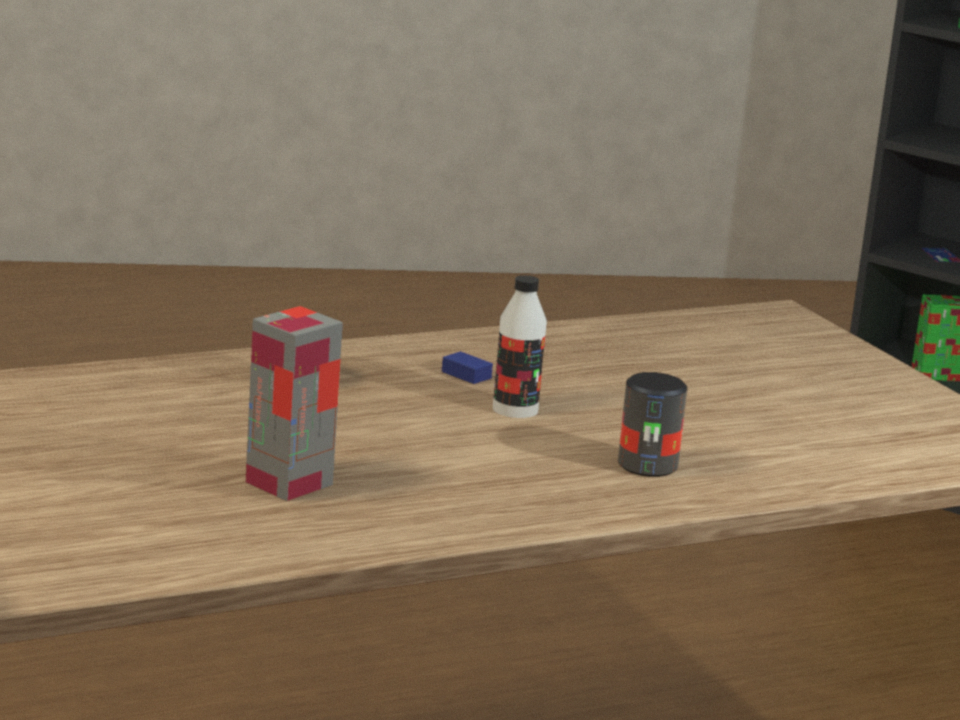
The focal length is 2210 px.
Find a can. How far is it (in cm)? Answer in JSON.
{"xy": [652, 424], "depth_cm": 262.4}
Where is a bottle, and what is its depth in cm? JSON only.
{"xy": [520, 352], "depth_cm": 276.9}
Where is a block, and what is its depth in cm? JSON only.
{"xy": [467, 367], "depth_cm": 289.9}
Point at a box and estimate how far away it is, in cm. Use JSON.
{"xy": [293, 402], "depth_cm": 246.0}
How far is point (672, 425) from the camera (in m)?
2.63
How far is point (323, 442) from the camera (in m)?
2.52
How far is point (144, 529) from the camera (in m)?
2.40
